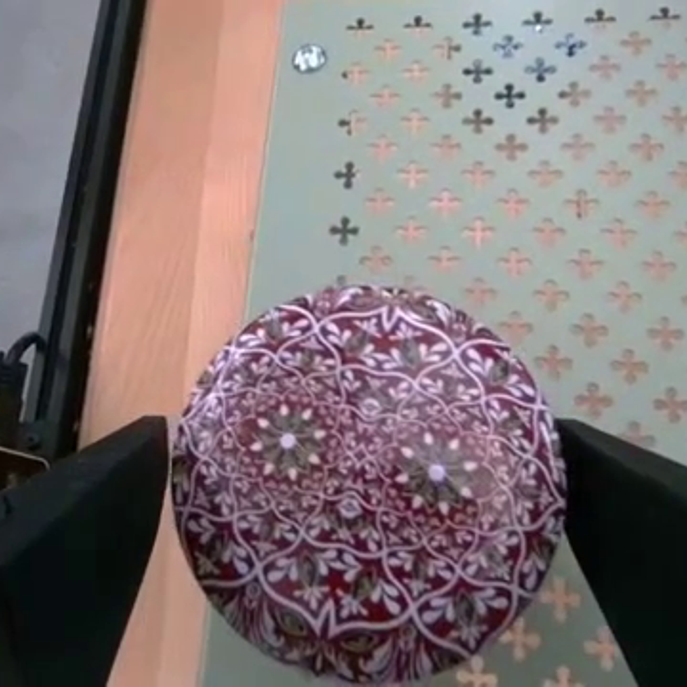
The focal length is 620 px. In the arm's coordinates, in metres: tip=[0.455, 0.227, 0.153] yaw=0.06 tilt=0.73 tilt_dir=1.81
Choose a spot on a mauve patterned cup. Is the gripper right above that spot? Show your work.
Mauve patterned cup: pixel (371, 489)
Spot straight below the gripper: (365, 449)
Gap right in the picture ≈ 0.001 m
Gap up in the picture ≈ -0.009 m
Picture right, in the arm's axes = (cos(yaw), sin(yaw)) = (cos(0.06), sin(0.06)) = (0.998, 0.060)
Picture up, in the arm's axes = (-sin(yaw), cos(yaw)) = (-0.060, 0.998)
Move = gap right * picture right + gap up * picture up = 0.001 * (0.998, 0.060) + (-0.009) * (-0.060, 0.998) = (0.002, -0.009) m
New position = tip + move = (0.455, 0.227) + (0.002, -0.009) = (0.457, 0.218) m
Length of the move = sqrt(0.002^2 + (-0.009)^2) = 0.009 m
Lined up (within 0.02 m)? 0.009 < 0.02, so yes
